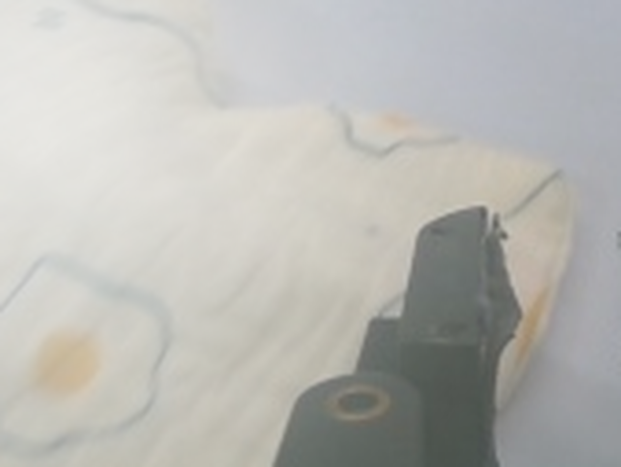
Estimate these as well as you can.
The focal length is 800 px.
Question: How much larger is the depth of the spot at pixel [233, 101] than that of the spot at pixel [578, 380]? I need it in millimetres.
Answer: 55 millimeters

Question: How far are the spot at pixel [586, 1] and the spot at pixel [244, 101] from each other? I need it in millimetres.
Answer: 81 millimeters

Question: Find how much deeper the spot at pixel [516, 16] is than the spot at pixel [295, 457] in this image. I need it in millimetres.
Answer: 112 millimeters

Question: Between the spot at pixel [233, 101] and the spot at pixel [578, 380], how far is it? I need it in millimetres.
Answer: 99 millimeters

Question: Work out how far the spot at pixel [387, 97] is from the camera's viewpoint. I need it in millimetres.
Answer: 174 millimeters

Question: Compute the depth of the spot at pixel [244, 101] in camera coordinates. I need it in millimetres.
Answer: 184 millimeters

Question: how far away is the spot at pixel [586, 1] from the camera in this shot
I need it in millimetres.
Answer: 175 millimeters

